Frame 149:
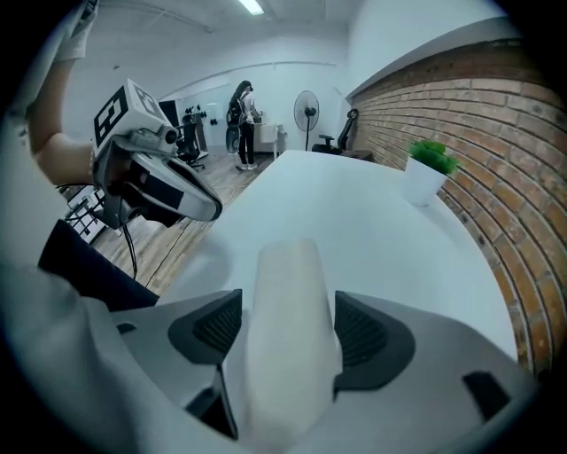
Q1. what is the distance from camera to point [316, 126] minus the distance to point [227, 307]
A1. Looks like 246 centimeters.

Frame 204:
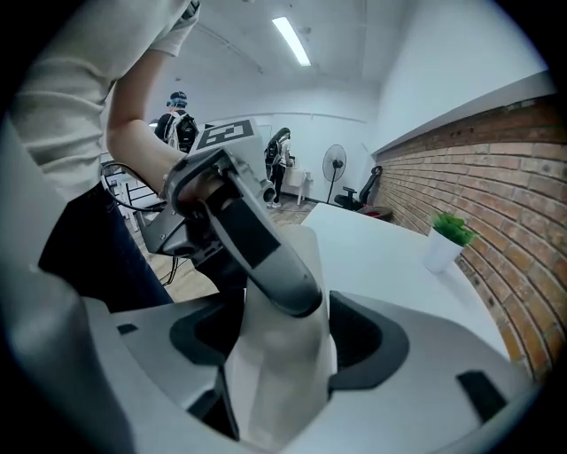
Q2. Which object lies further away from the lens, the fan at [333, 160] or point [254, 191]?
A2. The more distant is the fan at [333, 160].

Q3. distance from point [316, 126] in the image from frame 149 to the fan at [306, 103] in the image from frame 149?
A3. Close to 55 centimeters.

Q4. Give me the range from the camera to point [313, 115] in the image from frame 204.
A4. About 266 centimeters from the camera.

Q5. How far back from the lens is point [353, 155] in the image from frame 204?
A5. Point [353, 155] in the image from frame 204 sits about 268 centimeters away.

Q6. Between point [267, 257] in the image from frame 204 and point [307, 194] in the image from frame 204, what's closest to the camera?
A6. That would be point [267, 257] in the image from frame 204.

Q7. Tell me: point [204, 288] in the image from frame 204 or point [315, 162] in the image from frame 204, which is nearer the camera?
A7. Point [204, 288] in the image from frame 204.

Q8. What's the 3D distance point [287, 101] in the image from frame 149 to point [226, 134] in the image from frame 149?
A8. Straight line: 160 centimeters.

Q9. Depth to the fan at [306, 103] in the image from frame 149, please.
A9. It's roughly 214 centimeters from the lens.

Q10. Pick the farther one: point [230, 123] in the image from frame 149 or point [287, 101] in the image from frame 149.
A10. Point [287, 101] in the image from frame 149 is further away.

